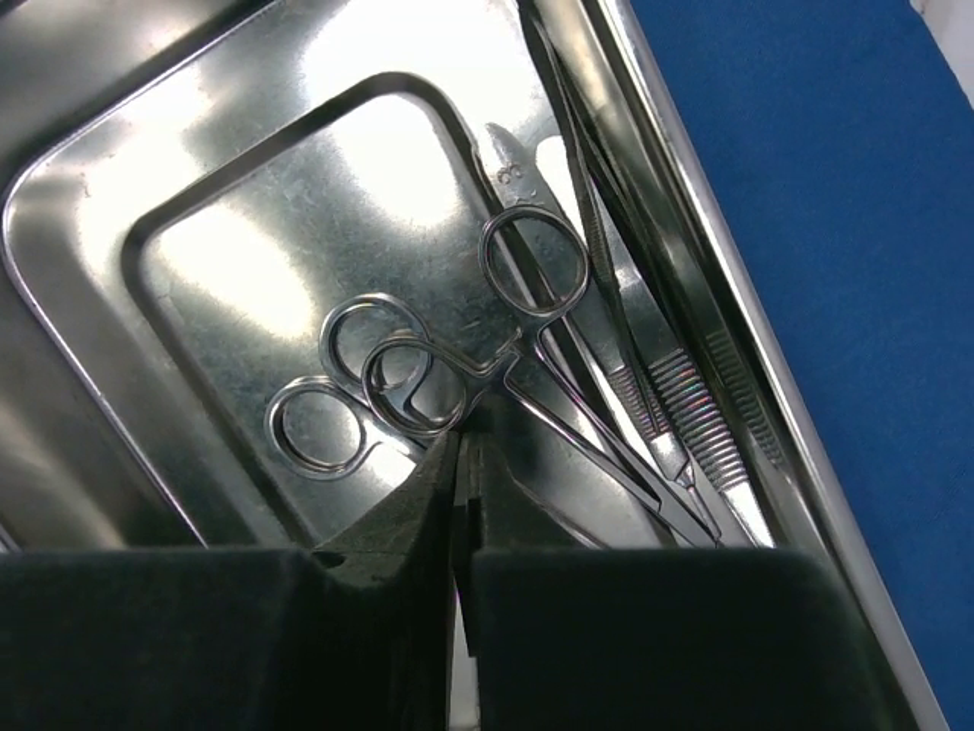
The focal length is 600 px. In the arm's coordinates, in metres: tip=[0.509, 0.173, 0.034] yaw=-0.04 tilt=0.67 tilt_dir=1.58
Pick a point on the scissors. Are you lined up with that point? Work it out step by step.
Scissors: pixel (624, 465)
Where the gripper would land if lowered vertically: (464, 433)
Gap right in the image ≈ 0.041 m
Gap up in the image ≈ -0.007 m
Image right, in the arm's axes = (cos(yaw), sin(yaw)) = (cos(-0.04), sin(-0.04)) = (0.999, -0.040)
Image up, in the arm's axes = (-sin(yaw), cos(yaw)) = (0.040, 0.999)
Move = gap right × image right + gap up × image up = 0.041 × (0.999, -0.040) + (-0.007) × (0.040, 0.999) = (0.041, -0.009) m
Goal = tip + move = (0.509, 0.173) + (0.041, -0.009) = (0.550, 0.164) m
Length of the move = √(0.041² + (-0.009)²) = 0.042 m
Lined up (within 0.02 m)? 0.042 ≥ 0.02, so no
